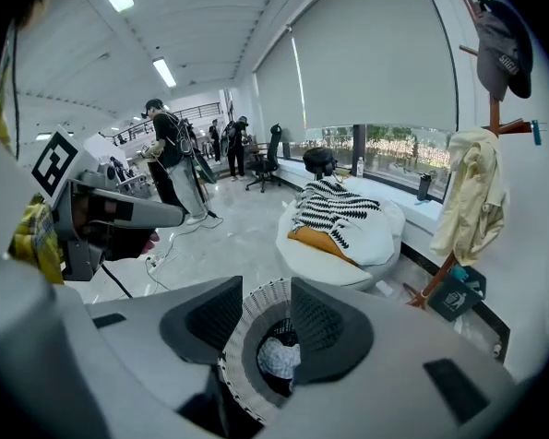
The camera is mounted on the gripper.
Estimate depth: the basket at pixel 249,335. 45 centimeters.
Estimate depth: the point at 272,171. 243 centimeters.
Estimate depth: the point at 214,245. 130 centimeters.
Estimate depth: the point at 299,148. 235 centimeters.
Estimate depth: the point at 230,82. 273 centimeters.
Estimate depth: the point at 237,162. 310 centimeters.
